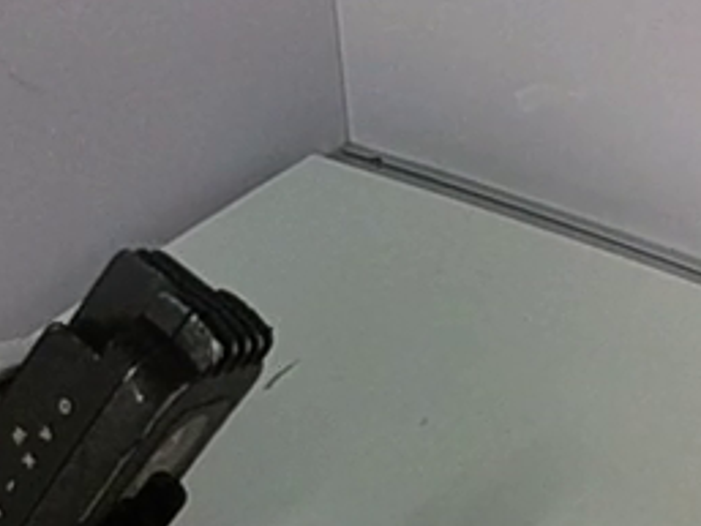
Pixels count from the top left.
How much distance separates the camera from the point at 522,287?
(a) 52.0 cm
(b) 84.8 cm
(a) 52.0 cm
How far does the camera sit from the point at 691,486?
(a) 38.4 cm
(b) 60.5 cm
(a) 38.4 cm
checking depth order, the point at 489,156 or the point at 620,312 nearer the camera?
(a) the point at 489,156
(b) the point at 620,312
(b) the point at 620,312
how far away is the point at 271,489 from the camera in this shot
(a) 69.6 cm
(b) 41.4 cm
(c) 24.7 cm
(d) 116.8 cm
(b) 41.4 cm
